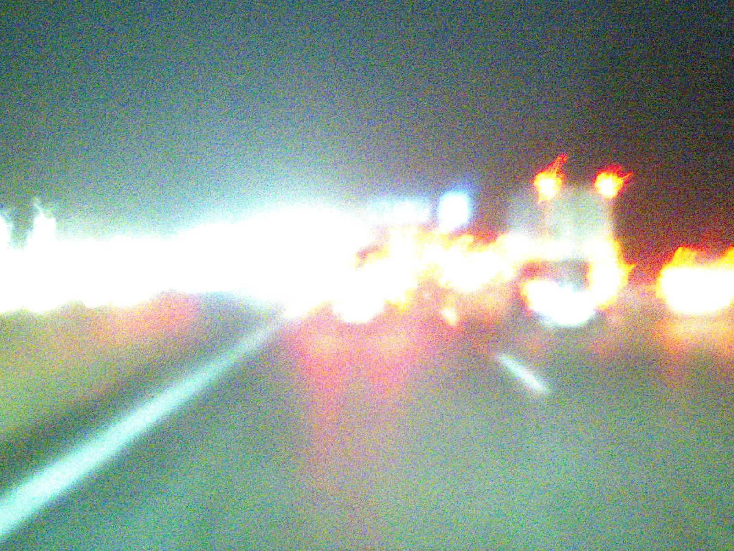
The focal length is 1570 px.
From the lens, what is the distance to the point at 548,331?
2758 cm

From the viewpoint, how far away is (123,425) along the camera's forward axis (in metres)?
13.1

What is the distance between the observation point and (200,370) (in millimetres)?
19438

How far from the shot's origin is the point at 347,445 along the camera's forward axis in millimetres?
12543

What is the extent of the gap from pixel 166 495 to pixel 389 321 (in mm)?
18961

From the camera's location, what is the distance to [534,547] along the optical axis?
8077 millimetres

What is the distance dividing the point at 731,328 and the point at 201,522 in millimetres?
27370

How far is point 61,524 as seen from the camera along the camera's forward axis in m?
8.84

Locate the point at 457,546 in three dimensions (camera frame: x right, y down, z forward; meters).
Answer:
(0.48, 1.42, 8.30)

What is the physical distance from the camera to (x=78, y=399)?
1538 centimetres

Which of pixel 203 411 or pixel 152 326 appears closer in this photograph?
pixel 203 411

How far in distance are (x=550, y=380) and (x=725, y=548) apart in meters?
10.6

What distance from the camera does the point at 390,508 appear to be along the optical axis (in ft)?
30.8

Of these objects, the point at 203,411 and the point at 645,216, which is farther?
the point at 645,216

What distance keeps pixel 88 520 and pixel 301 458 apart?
123 inches

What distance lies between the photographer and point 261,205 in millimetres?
51648

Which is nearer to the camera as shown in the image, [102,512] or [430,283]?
[102,512]

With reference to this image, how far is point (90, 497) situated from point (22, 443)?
283 cm

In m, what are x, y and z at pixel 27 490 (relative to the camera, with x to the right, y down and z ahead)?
(-2.13, 1.34, 9.91)

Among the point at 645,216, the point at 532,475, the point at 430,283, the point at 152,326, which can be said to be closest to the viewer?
the point at 532,475

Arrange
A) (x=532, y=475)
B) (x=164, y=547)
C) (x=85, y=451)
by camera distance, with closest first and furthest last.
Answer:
(x=164, y=547) → (x=532, y=475) → (x=85, y=451)

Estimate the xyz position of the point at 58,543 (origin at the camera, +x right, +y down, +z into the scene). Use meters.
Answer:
(-1.61, 1.39, 8.21)

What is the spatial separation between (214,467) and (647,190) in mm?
46818
